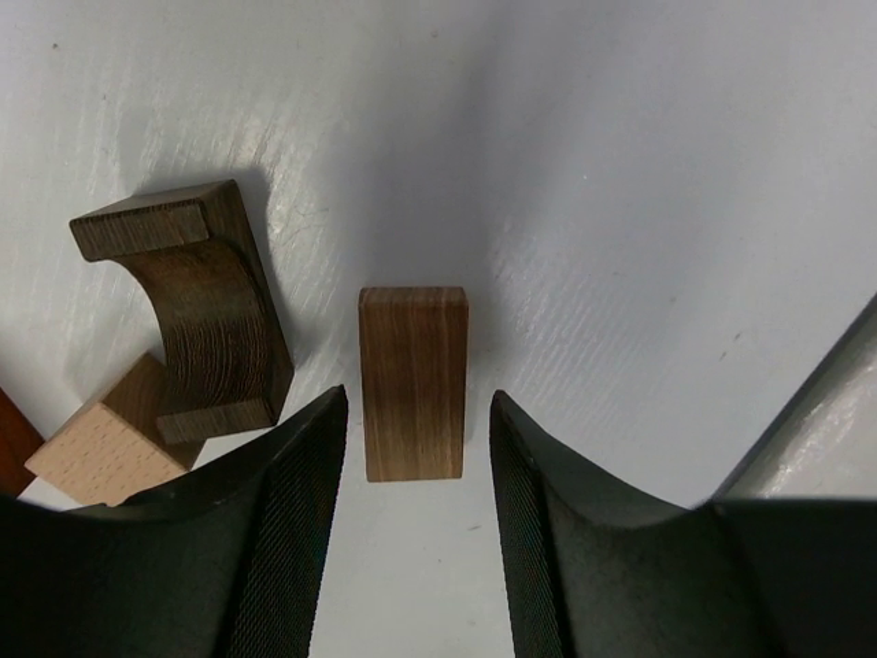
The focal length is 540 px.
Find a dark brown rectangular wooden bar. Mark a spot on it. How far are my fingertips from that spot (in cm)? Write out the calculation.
Where the fingertips would meet: at (415, 396), depth ≈ 14.9 cm
Dark brown rectangular wooden bar: at (413, 362), depth ≈ 14.2 cm
Forward = object depth - fingertip depth = 14.2 - 14.9 = -0.7 cm
Right of the fingertips ≈ 0.0 cm
Down from the fingertips ≈ -1.0 cm
Straight-line distance = √(forward² + right² + down²) = √((-0.7)² + 0.0² + (-1.0)²) = 1.2 cm
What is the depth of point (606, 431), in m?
0.181
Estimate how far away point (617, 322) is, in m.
0.164
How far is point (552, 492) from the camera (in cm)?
7.7
